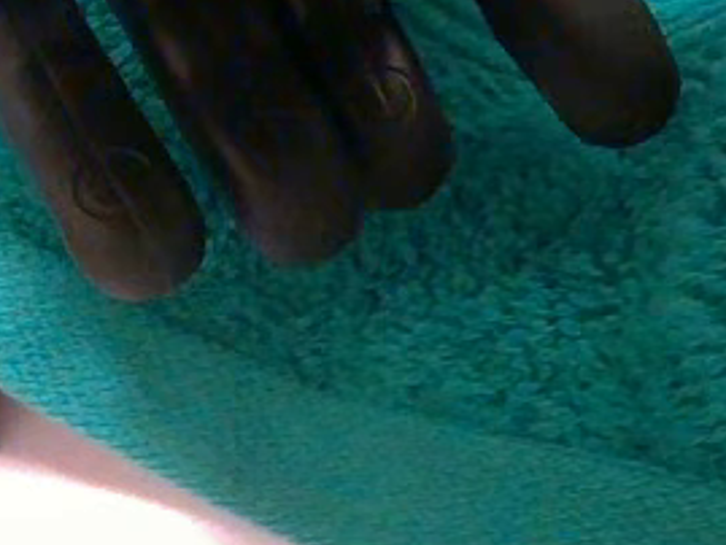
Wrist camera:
In this picture, how far from the camera is the spot at pixel (298, 219)?
[A] 3.5 cm [B] 7.7 cm [C] 11.5 cm [D] 5.2 cm
C
i need the depth for the spot at pixel (87, 454)
[A] 11.0 cm [B] 16.4 cm
B
Let me know the depth of the spot at pixel (168, 411).
[A] 14.9 cm [B] 104.4 cm [C] 28.5 cm [D] 54.5 cm
A
distance from camera to the spot at pixel (28, 433)?
[A] 11.8 cm [B] 17.0 cm [C] 8.1 cm [D] 5.6 cm
B
What is the distance between the camera and the spot at pixel (66, 484)?
[A] 7.4 cm [B] 3.4 cm [C] 34.9 cm [D] 16.1 cm
D
